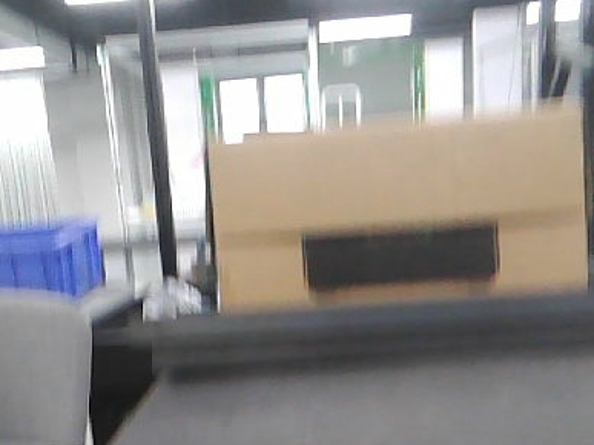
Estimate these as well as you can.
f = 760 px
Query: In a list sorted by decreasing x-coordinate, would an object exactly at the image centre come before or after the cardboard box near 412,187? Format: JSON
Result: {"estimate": "after"}
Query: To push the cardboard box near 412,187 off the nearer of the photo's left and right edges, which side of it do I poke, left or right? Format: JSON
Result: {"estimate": "left"}
